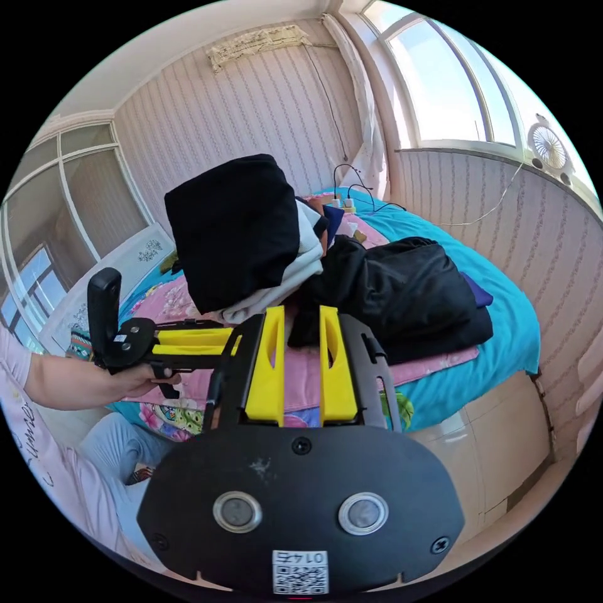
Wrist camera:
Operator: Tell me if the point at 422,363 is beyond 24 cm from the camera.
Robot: yes
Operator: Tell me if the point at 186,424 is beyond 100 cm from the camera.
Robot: no
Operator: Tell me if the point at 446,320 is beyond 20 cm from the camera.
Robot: yes
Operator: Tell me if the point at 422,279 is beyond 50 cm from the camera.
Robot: no
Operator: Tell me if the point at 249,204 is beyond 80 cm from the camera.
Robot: no
